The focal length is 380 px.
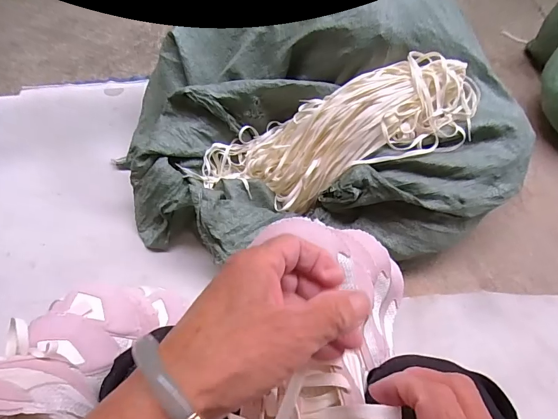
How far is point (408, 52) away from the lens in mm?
733

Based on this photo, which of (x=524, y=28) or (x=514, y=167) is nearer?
(x=514, y=167)

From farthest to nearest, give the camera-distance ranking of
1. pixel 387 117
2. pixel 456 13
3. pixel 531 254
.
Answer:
pixel 531 254, pixel 456 13, pixel 387 117

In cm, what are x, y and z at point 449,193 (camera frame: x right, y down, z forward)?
(30.5, -2.8, 71.2)

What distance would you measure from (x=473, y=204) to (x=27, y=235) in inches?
34.83

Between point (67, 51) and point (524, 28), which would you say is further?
point (524, 28)

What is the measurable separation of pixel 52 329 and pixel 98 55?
3.329ft

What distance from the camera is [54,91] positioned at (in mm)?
949

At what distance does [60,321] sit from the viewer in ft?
1.24

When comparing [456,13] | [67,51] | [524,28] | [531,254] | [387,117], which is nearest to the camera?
[387,117]

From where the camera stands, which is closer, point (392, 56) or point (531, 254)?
point (392, 56)

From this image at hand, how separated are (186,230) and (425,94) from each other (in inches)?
20.83

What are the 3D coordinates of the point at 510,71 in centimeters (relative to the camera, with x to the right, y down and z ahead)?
(72.3, -43.4, 126.0)

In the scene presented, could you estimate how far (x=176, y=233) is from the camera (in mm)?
784

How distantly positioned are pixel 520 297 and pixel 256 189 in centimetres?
57.4

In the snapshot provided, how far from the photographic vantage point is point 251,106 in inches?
31.31

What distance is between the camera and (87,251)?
2.572ft

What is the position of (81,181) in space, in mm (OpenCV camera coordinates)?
(-464, -65, 853)

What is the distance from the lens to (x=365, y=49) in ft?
2.40

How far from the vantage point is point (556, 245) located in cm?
86.0

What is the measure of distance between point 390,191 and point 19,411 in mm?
616

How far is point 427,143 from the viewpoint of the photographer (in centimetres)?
70.7

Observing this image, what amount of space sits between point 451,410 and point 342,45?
2.255 ft
